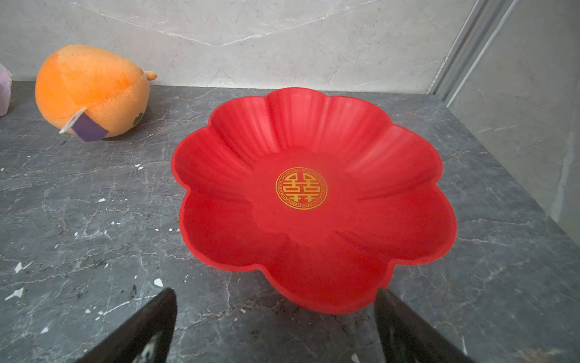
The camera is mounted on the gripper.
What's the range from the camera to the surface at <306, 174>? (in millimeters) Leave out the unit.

250

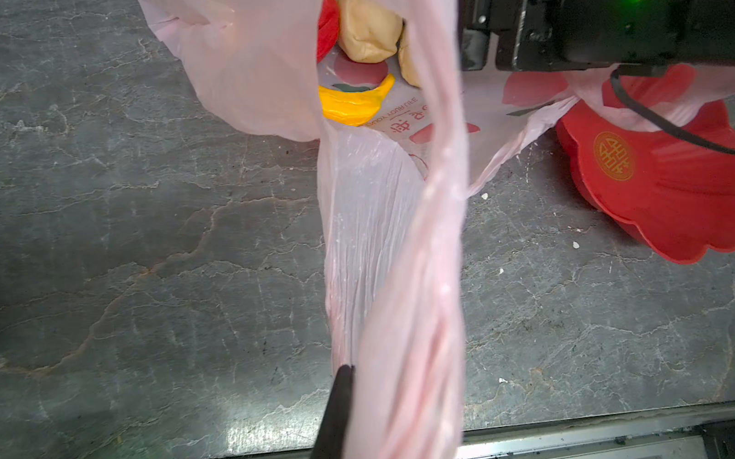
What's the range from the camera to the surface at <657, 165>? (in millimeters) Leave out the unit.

391

